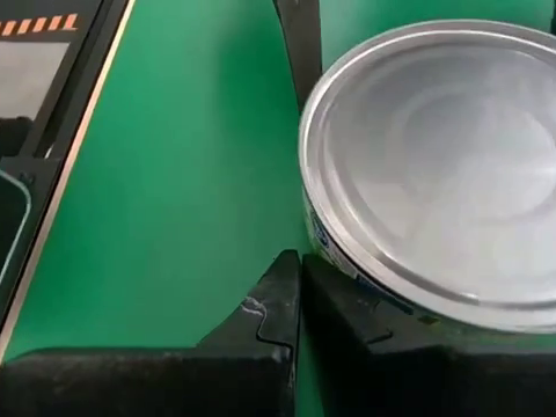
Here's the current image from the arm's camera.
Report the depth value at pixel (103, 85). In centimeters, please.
14.6 centimeters

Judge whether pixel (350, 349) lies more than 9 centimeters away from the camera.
no

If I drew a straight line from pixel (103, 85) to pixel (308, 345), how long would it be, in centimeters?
12.3 centimeters

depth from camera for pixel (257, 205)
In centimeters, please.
11.8 centimeters

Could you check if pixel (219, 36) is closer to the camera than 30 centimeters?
yes

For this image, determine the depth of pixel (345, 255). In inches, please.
3.2 inches

